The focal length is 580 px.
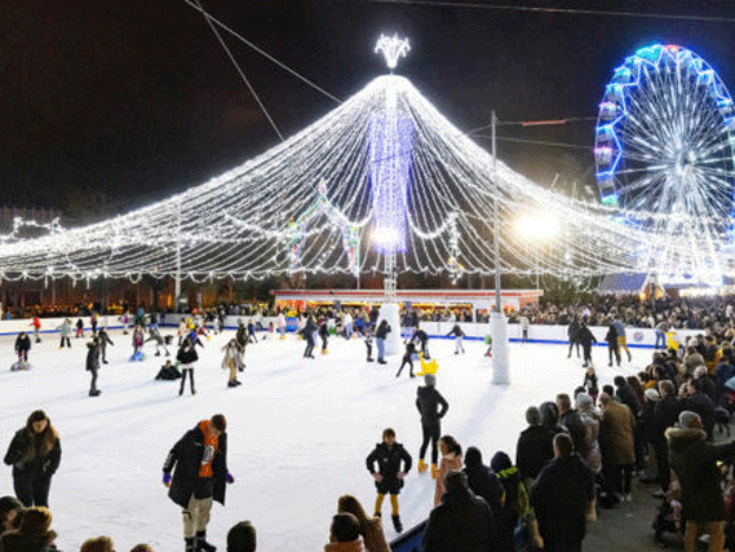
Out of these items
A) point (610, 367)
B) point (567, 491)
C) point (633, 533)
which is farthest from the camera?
point (610, 367)

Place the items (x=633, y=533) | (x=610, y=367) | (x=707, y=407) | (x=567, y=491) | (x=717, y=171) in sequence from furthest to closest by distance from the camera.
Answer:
(x=717, y=171) → (x=610, y=367) → (x=707, y=407) → (x=633, y=533) → (x=567, y=491)

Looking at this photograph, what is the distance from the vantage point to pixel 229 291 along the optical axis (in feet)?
154

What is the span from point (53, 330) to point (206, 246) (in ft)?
32.1

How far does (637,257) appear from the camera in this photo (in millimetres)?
22209

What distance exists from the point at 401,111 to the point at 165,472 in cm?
1391

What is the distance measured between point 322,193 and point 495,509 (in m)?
16.1

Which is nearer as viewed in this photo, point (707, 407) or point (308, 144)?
point (707, 407)

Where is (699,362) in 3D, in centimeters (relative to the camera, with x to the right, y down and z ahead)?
(504, 132, 915)

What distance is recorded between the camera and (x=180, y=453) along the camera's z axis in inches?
179

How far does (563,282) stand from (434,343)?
699 inches

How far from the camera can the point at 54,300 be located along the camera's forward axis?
40738mm

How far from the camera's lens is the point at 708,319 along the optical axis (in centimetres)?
2149

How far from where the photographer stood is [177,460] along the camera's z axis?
15.0 ft

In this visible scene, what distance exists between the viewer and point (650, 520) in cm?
562

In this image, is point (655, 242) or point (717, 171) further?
point (717, 171)

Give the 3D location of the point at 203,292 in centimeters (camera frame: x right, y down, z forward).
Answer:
(-1320, 135, 4568)

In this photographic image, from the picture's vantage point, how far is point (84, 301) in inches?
1671

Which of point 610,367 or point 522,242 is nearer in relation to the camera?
point 610,367

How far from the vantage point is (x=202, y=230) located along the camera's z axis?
21930 millimetres

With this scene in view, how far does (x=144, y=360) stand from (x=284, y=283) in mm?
27440

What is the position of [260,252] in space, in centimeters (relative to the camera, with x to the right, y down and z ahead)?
(-760, -165, 4044)

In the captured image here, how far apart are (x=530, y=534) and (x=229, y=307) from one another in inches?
1380
